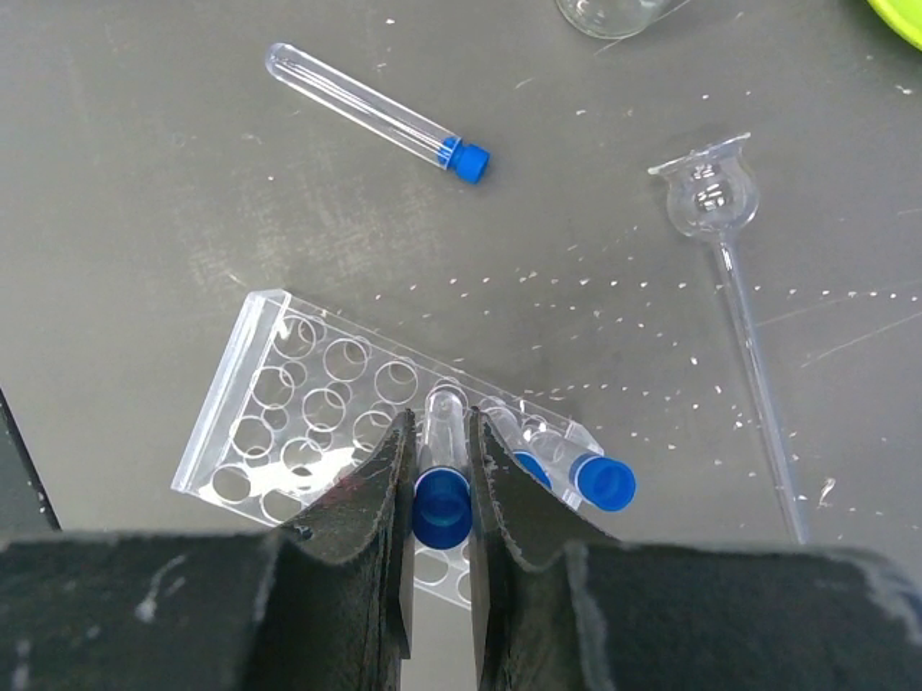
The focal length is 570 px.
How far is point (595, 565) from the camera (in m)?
0.034
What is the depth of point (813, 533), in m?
0.238
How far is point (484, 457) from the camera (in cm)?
11.1
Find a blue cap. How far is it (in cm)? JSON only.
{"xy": [442, 517], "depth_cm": 11.2}
